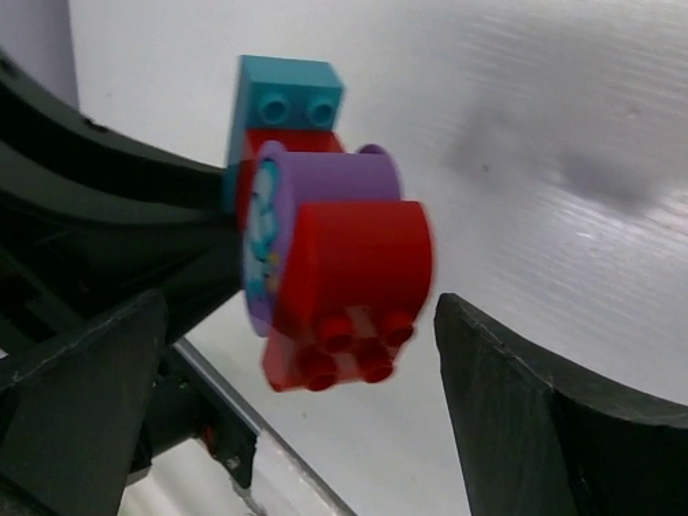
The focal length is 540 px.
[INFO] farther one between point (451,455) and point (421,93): point (451,455)
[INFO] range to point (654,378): 21.2cm
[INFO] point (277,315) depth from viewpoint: 14.0cm
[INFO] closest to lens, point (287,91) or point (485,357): point (485,357)
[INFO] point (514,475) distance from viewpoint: 9.0cm
